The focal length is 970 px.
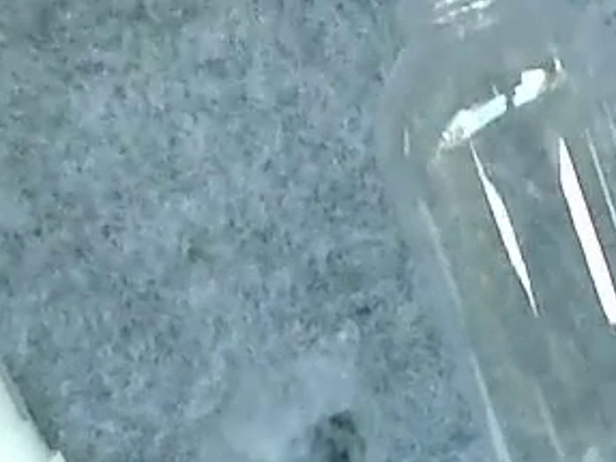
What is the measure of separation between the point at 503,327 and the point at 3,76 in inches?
3.96

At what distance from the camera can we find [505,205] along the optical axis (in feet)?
0.562

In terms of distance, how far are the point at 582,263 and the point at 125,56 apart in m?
0.089

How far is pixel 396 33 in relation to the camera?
0.551ft

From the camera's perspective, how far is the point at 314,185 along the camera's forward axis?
0.577 ft

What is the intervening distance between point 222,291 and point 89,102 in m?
0.041

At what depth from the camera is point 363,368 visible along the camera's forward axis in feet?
0.597

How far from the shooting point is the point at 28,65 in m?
0.180

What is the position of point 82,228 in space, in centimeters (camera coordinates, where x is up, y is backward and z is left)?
(0.0, -18.5, 4.2)

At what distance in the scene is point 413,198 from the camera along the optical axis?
0.173 metres

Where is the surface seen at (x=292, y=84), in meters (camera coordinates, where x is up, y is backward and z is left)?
(0.025, -0.173, 0.002)

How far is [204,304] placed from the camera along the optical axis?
0.184m

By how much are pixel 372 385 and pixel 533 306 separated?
0.034m

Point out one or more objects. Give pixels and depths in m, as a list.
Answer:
- uncapped bottle (554, 301): 0.173 m

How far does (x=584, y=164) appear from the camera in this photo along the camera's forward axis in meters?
0.167
